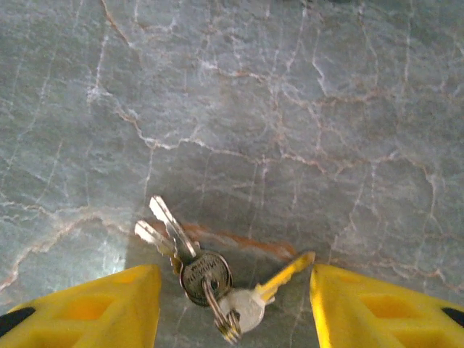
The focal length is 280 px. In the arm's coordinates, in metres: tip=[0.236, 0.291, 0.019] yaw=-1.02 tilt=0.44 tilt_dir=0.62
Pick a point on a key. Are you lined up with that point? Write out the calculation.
Key: pixel (249, 302)
Spot straight below the gripper: (236, 275)
Error right in the picture ≈ 0.004 m
Error up in the picture ≈ -0.008 m
Picture right, in the arm's axes = (cos(yaw), sin(yaw)) = (cos(-1.02), sin(-1.02)) = (0.523, -0.852)
Picture up, in the arm's axes = (-sin(yaw), cos(yaw)) = (0.852, 0.523)
Move = error right · picture right + error up · picture up = 0.004 · (0.523, -0.852) + (-0.008) · (0.852, 0.523) = (-0.005, -0.008) m
Target = tip + move = (0.236, 0.291) + (-0.005, -0.008) = (0.231, 0.283) m
Distance to move = √((-0.005)² + (-0.008)²) = 0.009 m
Lined up (within 0.02 m)? 0.009 < 0.02, so yes
